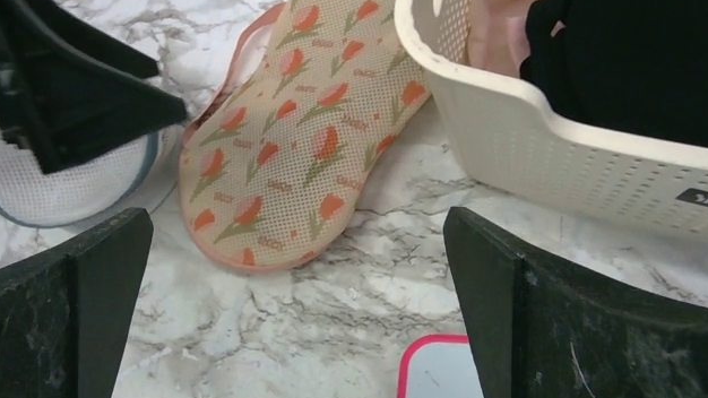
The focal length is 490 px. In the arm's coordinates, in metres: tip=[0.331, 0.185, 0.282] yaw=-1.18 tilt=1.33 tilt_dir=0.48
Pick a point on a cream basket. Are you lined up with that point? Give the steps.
Cream basket: pixel (664, 187)
Going straight down, the gripper lands at: (418, 319)
Offset right in the picture ~ 0.153 m
Offset up in the picture ~ 0.048 m
Picture right, in the arm's axes = (cos(yaw), sin(yaw)) = (cos(-1.18), sin(-1.18)) = (0.381, -0.925)
Picture up, in the arm's axes = (-sin(yaw), cos(yaw)) = (0.925, 0.381)
Move = offset right * picture right + offset up * picture up = 0.153 * (0.381, -0.925) + 0.048 * (0.925, 0.381) = (0.103, -0.123) m
New position = tip + move = (0.331, 0.185) + (0.103, -0.123) = (0.434, 0.062) m
Length of the move = sqrt(0.103**2 + (-0.123)**2) = 0.160 m
Lined up (within 0.02 m)? 0.160 >= 0.02, so no
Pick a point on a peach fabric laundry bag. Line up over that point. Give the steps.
Peach fabric laundry bag: pixel (291, 135)
Going straight down, the gripper lands at: (418, 319)
Offset right in the picture ~ -0.085 m
Offset up in the picture ~ 0.146 m
Picture right, in the arm's axes = (cos(yaw), sin(yaw)) = (cos(-1.18), sin(-1.18)) = (0.381, -0.925)
Picture up, in the arm's axes = (-sin(yaw), cos(yaw)) = (0.925, 0.381)
Move = offset right * picture right + offset up * picture up = -0.085 * (0.381, -0.925) + 0.146 * (0.925, 0.381) = (0.103, 0.134) m
New position = tip + move = (0.331, 0.185) + (0.103, 0.134) = (0.434, 0.319) m
Length of the move = sqrt(0.103**2 + 0.134**2) = 0.169 m
Lined up already (within 0.02 m)? 0.169 >= 0.02, so no
